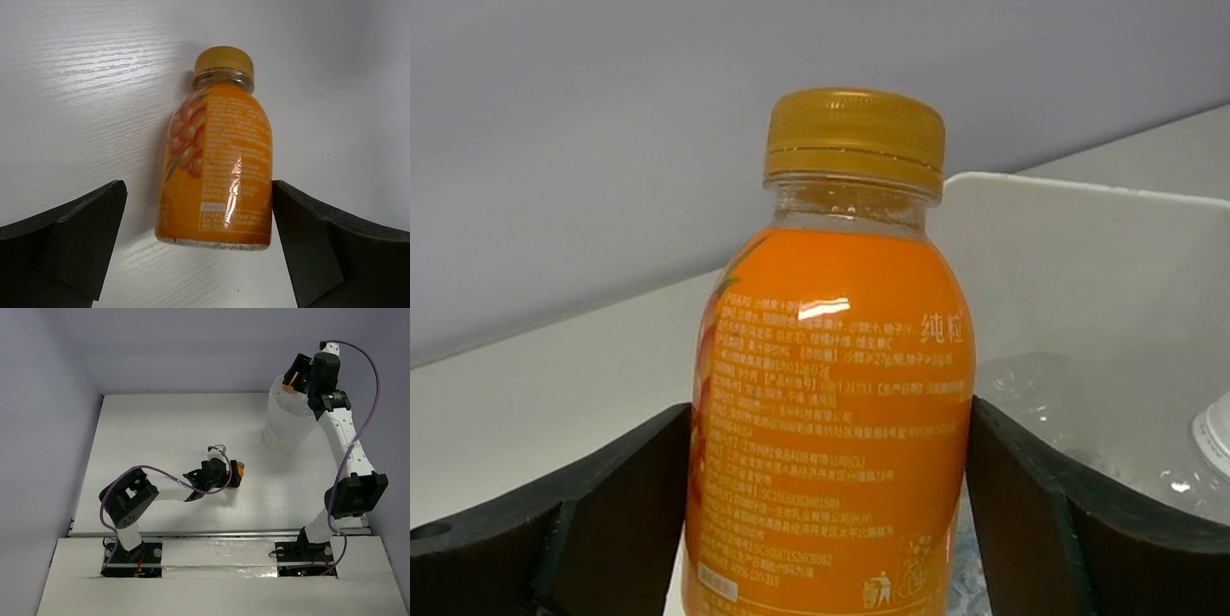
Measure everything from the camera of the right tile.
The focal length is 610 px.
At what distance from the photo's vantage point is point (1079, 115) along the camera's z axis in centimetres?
46.8

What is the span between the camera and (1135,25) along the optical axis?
395 mm

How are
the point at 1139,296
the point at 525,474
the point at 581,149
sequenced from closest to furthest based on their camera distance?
the point at 1139,296, the point at 581,149, the point at 525,474

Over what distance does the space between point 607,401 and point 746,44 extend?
1.200ft

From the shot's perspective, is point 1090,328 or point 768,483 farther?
point 1090,328

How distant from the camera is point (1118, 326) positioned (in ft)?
0.823

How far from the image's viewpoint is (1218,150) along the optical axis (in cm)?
46.5

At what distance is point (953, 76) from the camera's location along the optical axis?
42.0cm

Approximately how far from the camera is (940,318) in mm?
116

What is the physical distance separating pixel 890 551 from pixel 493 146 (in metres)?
0.430

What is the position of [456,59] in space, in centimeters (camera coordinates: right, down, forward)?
(-21.2, -14.5, 36.8)

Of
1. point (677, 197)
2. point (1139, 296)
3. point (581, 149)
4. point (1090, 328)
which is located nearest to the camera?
point (1139, 296)

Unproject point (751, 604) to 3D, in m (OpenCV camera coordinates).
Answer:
(-0.013, 0.055, 0.111)

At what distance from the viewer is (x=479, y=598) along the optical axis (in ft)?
0.209

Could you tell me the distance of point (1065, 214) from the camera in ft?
0.702

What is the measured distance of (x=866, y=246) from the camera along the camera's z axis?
0.118m

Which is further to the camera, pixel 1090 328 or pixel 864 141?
pixel 1090 328

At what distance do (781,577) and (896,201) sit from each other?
75mm

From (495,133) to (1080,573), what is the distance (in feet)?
1.500

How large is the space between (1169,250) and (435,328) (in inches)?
27.08

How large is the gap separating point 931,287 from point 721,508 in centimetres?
5.9

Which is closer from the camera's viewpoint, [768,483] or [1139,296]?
[768,483]

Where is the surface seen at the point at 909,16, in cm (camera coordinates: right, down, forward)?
(5.5, -17.8, 37.4)
